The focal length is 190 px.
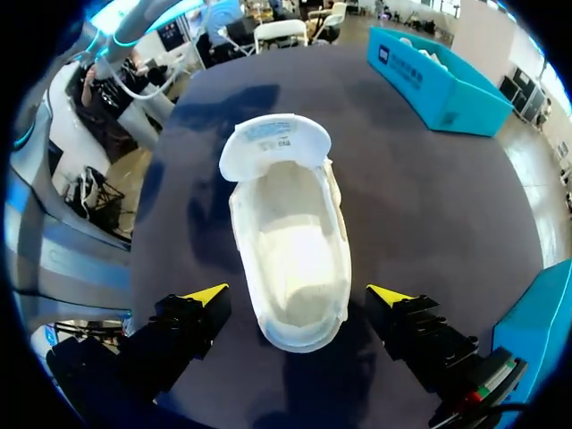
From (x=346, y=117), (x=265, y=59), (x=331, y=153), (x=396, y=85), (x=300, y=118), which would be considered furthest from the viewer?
(x=265, y=59)

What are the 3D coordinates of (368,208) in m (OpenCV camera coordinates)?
(0.096, -0.015, 0.245)

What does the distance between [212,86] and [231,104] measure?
7.62 inches

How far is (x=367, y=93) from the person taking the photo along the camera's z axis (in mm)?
345

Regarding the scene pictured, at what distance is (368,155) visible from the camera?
277 millimetres

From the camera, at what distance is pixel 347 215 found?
0.244 metres

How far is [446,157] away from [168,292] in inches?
21.29

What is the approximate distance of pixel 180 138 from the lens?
35.2cm

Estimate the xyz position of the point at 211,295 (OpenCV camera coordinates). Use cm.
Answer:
(-4.5, 3.9, 8.5)

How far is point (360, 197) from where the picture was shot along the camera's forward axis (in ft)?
0.828

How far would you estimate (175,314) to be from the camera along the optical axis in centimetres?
6.1

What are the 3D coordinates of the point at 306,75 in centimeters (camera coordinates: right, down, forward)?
(2.0, -38.7, 39.6)

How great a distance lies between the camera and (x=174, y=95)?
195.0cm

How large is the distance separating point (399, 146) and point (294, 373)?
38.4 centimetres

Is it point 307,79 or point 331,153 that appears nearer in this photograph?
point 331,153

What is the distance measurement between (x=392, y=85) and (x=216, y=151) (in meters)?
0.464

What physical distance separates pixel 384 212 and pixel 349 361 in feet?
0.668

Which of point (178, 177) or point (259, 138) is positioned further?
point (178, 177)

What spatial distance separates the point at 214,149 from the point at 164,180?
0.125 meters

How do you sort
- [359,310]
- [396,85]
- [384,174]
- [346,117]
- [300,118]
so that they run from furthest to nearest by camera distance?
[396,85] > [346,117] > [384,174] > [359,310] > [300,118]

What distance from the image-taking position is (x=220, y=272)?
0.764 feet

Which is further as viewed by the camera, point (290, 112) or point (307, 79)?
point (307, 79)

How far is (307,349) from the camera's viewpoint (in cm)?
10.3
